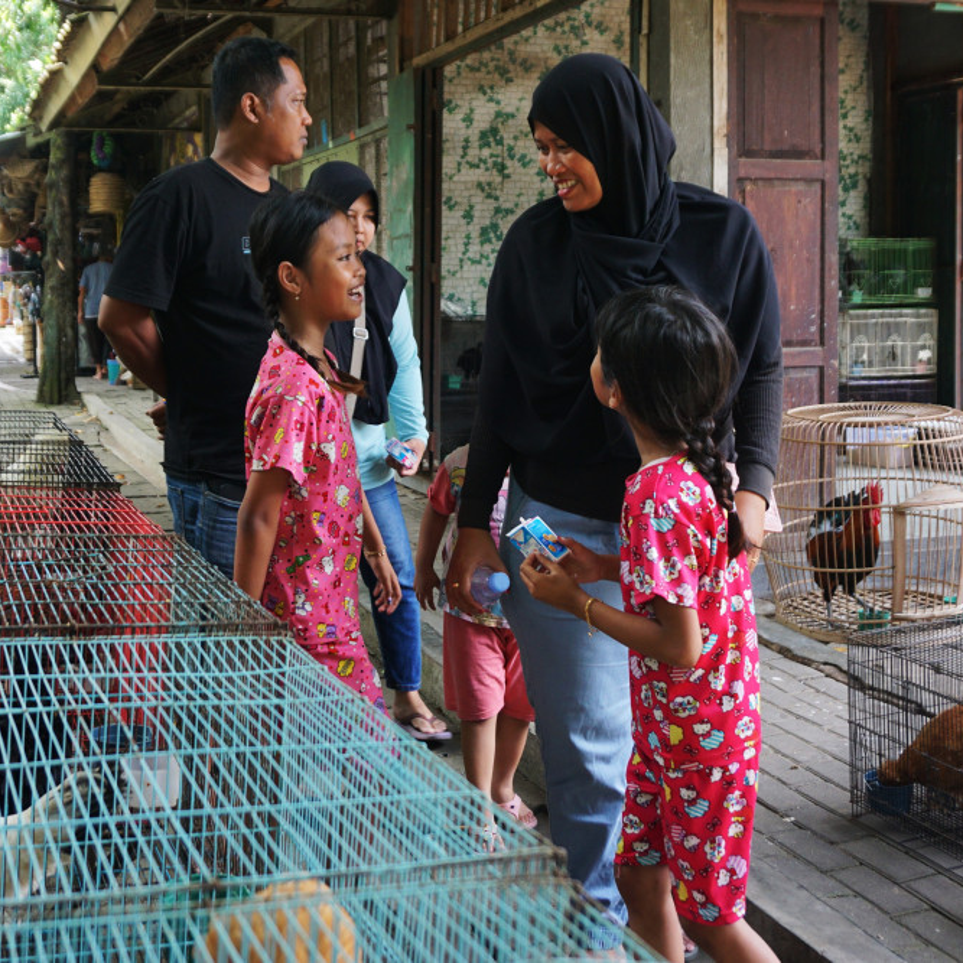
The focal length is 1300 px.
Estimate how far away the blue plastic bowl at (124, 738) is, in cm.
187.0
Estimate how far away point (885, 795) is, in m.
3.57
